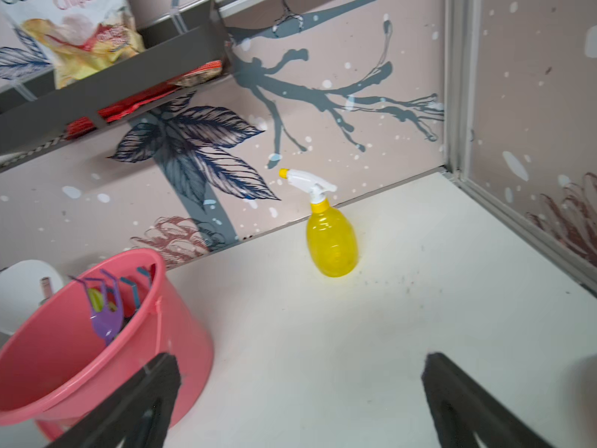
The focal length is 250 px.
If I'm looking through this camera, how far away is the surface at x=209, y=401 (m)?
0.371

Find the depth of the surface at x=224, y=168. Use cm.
59.4

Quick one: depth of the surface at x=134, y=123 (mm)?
520

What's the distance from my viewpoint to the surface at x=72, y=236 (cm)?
62.7

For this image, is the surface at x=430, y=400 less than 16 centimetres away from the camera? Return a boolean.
true

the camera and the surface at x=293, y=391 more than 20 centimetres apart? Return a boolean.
true

